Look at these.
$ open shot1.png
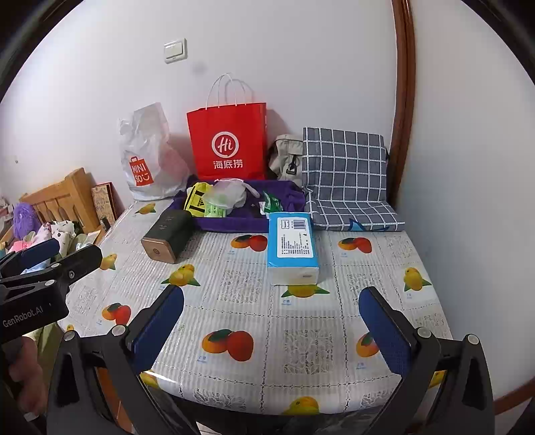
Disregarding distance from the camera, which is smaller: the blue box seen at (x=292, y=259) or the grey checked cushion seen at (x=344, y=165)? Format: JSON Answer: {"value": "blue box"}
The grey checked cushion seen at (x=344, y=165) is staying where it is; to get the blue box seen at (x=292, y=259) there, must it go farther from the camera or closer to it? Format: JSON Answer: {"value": "farther"}
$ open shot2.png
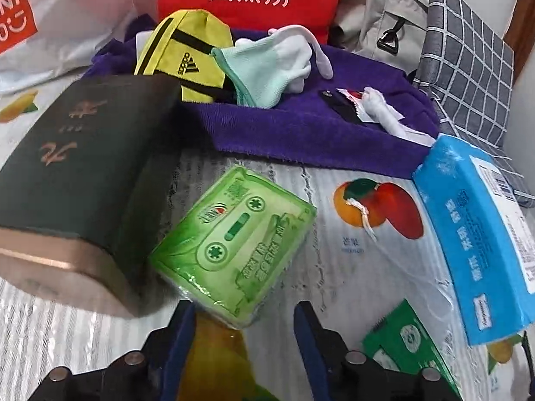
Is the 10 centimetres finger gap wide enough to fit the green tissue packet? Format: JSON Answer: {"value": true}
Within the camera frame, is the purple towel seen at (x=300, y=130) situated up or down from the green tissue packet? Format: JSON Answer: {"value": "up"}
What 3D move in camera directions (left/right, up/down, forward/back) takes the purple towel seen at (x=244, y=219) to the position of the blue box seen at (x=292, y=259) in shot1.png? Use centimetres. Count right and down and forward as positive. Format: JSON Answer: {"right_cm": 10.1, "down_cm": 7.3, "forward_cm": -12.9}
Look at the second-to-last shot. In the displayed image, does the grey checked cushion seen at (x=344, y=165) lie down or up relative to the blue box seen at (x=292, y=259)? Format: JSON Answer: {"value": "up"}
